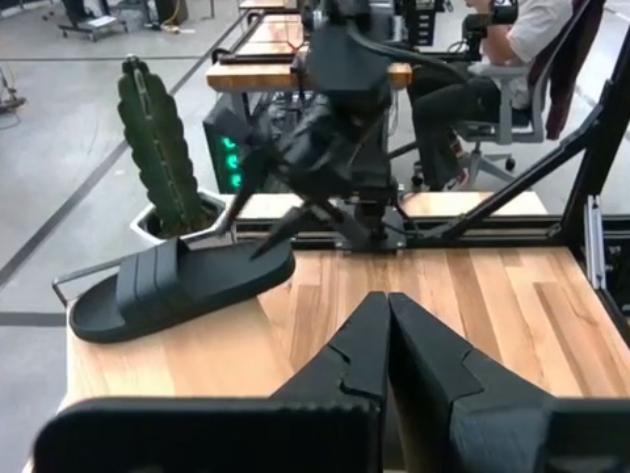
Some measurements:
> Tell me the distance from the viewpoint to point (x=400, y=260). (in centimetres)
75.1
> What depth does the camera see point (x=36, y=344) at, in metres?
1.862
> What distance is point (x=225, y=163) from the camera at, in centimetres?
233.9
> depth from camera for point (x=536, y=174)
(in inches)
25.9
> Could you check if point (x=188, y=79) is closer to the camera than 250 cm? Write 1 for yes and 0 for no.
0
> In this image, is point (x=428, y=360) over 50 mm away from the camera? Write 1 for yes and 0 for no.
1
